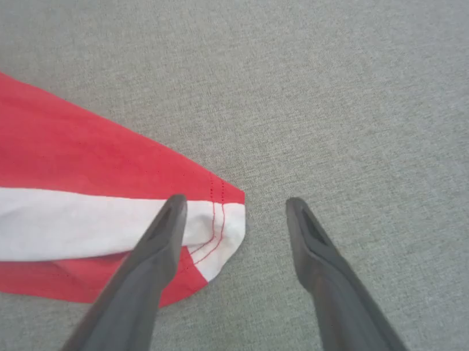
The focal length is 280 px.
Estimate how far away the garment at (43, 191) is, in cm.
15.6
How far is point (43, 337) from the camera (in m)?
0.13
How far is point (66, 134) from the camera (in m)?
0.16
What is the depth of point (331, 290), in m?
0.07
